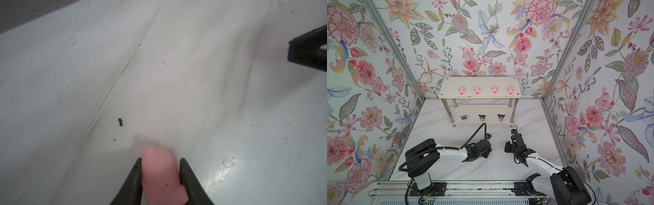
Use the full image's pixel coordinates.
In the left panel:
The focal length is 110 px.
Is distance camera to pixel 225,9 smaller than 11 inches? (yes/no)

Yes

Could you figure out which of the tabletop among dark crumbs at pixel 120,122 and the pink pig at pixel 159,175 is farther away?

The farther one is the tabletop among dark crumbs.

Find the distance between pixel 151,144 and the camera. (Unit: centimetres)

Close to 10.8 centimetres.

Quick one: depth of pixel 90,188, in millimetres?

Looks like 98 millimetres.

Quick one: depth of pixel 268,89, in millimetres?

Its depth is about 123 millimetres.

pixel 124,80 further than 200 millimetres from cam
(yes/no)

No

